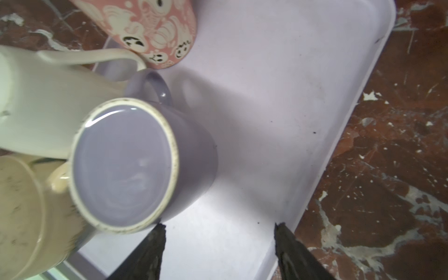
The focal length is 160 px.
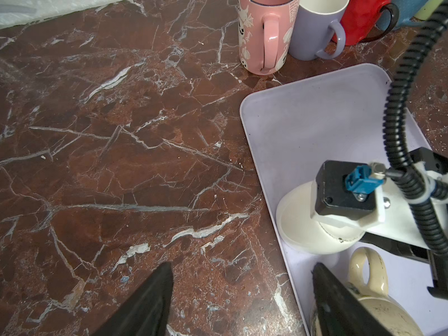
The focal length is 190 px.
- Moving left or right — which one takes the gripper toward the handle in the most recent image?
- Right.
